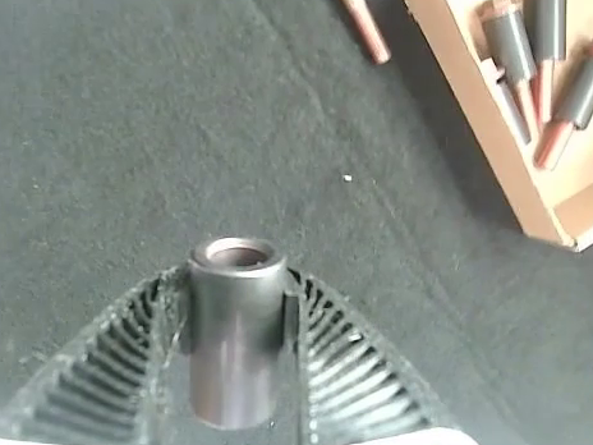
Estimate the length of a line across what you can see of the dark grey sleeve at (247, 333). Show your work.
True span ≈ 2.0 cm
Opposite edges: (188, 332), (282, 334)
Span in the image = √((282 − 188)² + (334 − 332)²) = 94 px
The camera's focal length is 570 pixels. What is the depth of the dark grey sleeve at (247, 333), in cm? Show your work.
Distance from the camera = focal length × true span ÷ span in the image = 570 × 2.0 ÷ 94 = 12.1 cm
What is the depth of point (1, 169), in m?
0.274
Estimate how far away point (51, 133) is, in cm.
27.7
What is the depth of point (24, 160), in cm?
27.6
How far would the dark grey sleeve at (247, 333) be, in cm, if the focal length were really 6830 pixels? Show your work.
Distance from the camera = focal length × true span ÷ span in the image = 6830 × 2.0 ÷ 94 = 145.3 cm
